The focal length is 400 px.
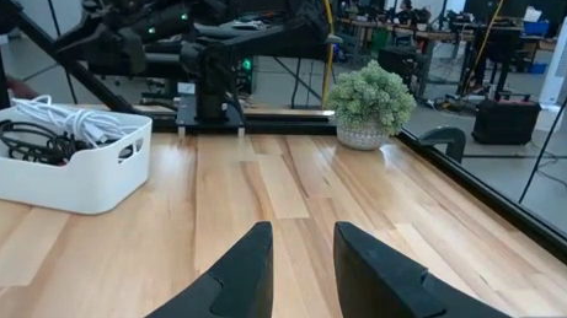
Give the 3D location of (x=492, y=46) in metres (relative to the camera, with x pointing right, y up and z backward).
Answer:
(2.054, 1.112, -3.982)

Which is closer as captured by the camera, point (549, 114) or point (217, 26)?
point (217, 26)

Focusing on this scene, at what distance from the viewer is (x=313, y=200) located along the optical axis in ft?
1.754

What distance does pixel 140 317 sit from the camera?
1.032 ft

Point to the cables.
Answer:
(52, 129)

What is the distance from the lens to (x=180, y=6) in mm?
621

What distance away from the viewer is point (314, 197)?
1.781ft

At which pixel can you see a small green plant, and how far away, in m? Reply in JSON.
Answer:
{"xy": [372, 98], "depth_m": 0.667}

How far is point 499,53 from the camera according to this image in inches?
155.75

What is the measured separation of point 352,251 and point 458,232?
1.490ft

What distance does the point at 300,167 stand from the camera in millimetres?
635

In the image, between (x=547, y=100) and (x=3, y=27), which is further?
(x=547, y=100)

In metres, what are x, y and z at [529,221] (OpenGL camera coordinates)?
(0.310, -0.079, -0.507)

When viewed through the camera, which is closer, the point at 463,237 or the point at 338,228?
the point at 338,228

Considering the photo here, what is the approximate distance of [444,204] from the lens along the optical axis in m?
0.562

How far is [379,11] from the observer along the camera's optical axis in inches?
173.76

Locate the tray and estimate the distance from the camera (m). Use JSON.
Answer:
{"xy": [52, 172], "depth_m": 0.425}

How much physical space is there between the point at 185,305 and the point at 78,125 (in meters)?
0.509

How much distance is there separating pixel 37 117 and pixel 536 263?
639 mm

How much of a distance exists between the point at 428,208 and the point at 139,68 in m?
0.451
